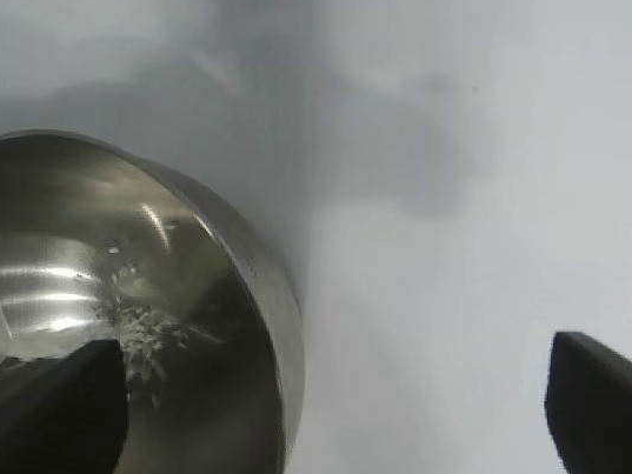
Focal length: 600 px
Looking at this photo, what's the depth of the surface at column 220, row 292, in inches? 11.8 inches.
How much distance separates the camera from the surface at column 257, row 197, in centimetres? 29.5 centimetres.
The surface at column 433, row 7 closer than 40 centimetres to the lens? Yep.
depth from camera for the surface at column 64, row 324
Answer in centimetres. 30.9 centimetres.
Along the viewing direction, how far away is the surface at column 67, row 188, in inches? 11.1 inches.
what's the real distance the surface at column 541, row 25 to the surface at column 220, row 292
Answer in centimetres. 18.8 centimetres.
